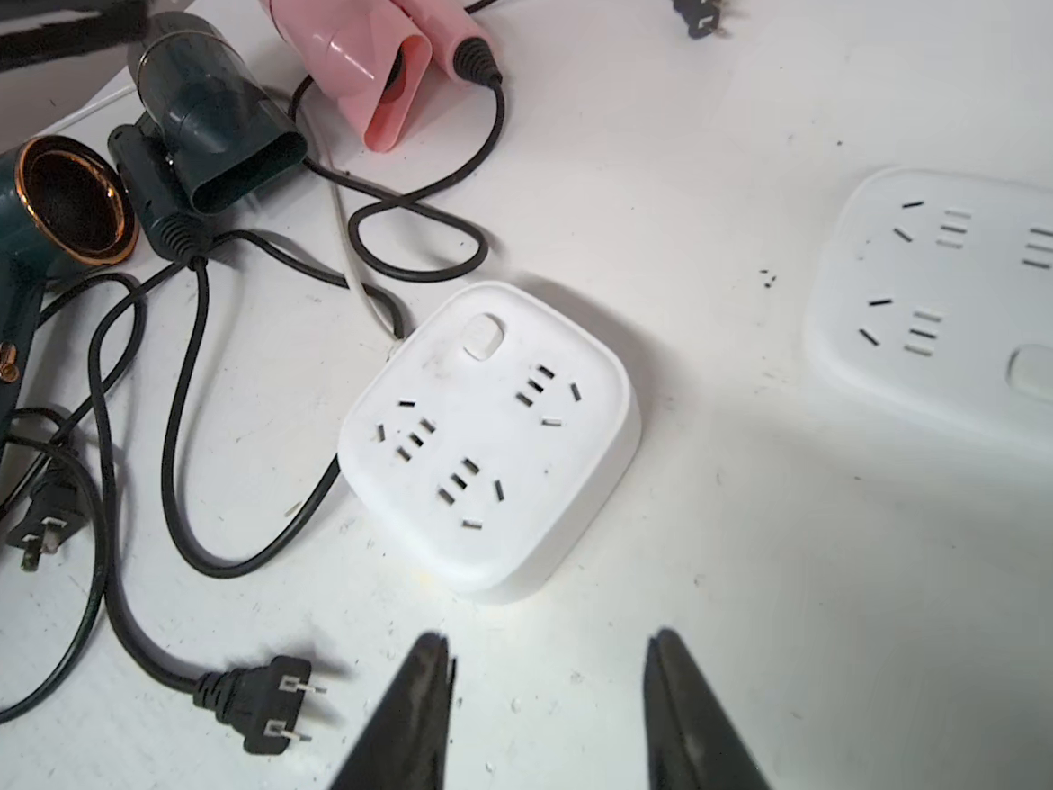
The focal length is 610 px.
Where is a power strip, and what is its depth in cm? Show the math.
Pixel: (492, 428)
Edges: (406, 546), (581, 328)
Span in the image = √((581 − 406)² + (546 − 328)²) = 280 px
Actual span ≈ 9.6 cm
Depth = focal length × actual span ÷ span in the image = 610 × 9.6 ÷ 280 = 20.9 cm
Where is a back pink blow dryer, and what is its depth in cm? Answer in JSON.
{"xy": [366, 27], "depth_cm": 34.4}
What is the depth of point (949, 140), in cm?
26.6
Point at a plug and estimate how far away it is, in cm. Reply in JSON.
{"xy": [253, 698], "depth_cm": 21.1}
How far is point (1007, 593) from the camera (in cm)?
18.0
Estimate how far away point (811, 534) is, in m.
0.202
